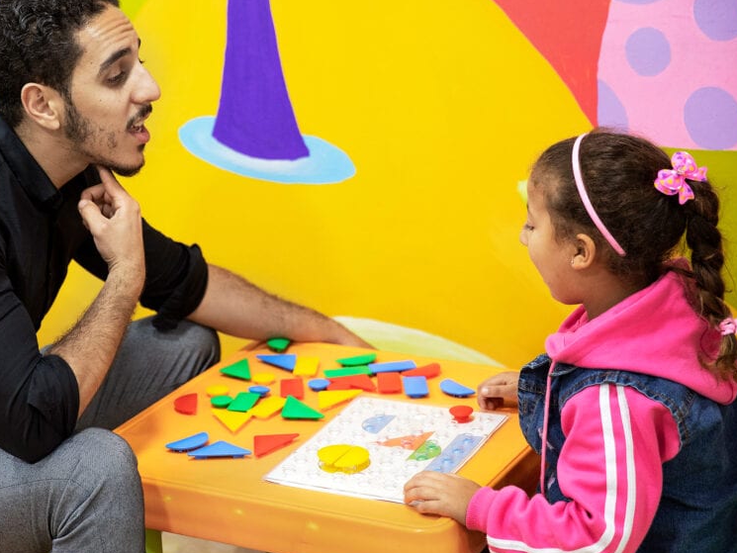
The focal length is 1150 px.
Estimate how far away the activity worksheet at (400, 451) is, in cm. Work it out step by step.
Endpoints: (265, 478), (506, 416)
Actual size ≈ 33.9 cm
Size in pixels = √((506 − 265)² + (478 − 416)²) = 249 px
Distance from the camera = focal length × actual size / size in pixels = 1150 × 33.9 / 249 = 156.6 cm
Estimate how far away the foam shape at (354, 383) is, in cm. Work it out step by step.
Endpoints: (328, 381), (373, 384)
Actual size ≈ 7.1 cm
Size in pixels = √((373 − 328)² + (384 − 381)²) = 45 px
Distance from the camera = focal length × actual size / size in pixels = 1150 × 7.1 / 45 = 181.4 cm
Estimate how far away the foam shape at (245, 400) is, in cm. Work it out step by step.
Endpoints: (226, 408), (260, 395)
Actual size ≈ 5.5 cm
Size in pixels = √((260 − 226)² + (408 − 395)²) = 36 px
Distance from the camera = focal length × actual size / size in pixels = 1150 × 5.5 / 36 = 175.7 cm
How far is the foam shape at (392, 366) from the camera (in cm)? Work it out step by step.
Endpoints: (368, 369), (416, 364)
Actual size ≈ 7.7 cm
Size in pixels = √((416 − 368)² + (369 − 364)²) = 48 px
Distance from the camera = focal length × actual size / size in pixels = 1150 × 7.7 / 48 = 184.5 cm
